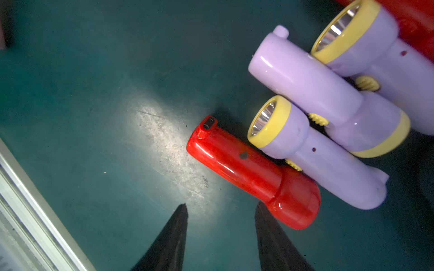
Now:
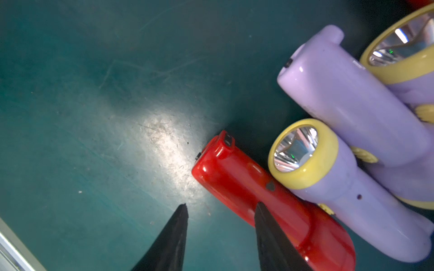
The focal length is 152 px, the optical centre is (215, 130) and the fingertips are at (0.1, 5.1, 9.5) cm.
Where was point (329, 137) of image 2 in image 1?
[283, 104]
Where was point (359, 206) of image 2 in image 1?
[316, 158]
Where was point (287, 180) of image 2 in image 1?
[256, 141]
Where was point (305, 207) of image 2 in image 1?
[277, 167]
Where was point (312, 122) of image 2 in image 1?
[275, 98]
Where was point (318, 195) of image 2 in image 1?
[280, 149]
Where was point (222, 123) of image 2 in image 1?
[212, 108]
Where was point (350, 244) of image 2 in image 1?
[315, 191]
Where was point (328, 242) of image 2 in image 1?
[297, 190]
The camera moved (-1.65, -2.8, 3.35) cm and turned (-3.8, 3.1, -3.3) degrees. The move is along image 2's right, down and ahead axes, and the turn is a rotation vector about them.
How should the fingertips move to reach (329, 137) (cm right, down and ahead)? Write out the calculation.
Same point in image 1: (283, 104)
Lens distortion: small
With the camera's turn undone = (283, 104) rotated by (3.8, -3.1, 3.3) degrees = (276, 98)
Parallax in x = 276 − 329 = -53 px
Pixels from centre = 276 − 215 = 61 px
Depth = (focal length × move right − pixels from centre × move ahead) / parallax = (152 × (-1.65) − 61 × 3.35) / (-53) = (-250.8 − 204.35) / (-53) = -455.15 / (-53) = 8.6 cm
Right of the camera = (x − centre x) × depth / focal length = (329 − 215) × 8.6 / 152 = 6.5 cm
Down from the camera = (y − centre y) × depth / focal length = (137 − 130) × 8.6 / 152 = 0.4 cm
From the fingertips = (right, down, depth) − fingertips = (6.5, 0.4, 8.6) − (0.1, 5.1, 9.5) = (6.4, -4.7, -0.9) cm
Would closing now pinch that exact spot? no
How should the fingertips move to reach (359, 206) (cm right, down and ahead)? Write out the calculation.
Same point in image 1: (316, 158)
Lens distortion: small
With the camera's turn undone = (316, 158) rotated by (3.8, -3.1, 3.3) degrees = (302, 152)
Parallax in x = 302 − 359 = -57 px
Pixels from centre = 302 − 215 = 87 px
Depth = (focal length × move right − pixels from centre × move ahead) / parallax = (152 × (-1.65) − 87 × 3.35) / (-57) = (-250.8 − 291.45) / (-57) = -542.25 / (-57) = 9.5 cm
Right of the camera ≈ 9.0 cm
Down from the camera ≈ 4.4 cm
From the fingertips = (right, down, depth) − fingertips = (9.0, 4.4, 9.5) − (0.1, 5.1, 9.5) = (8.9, -0.7, 0.0) cm
Would closing now pinch that exact spot? no
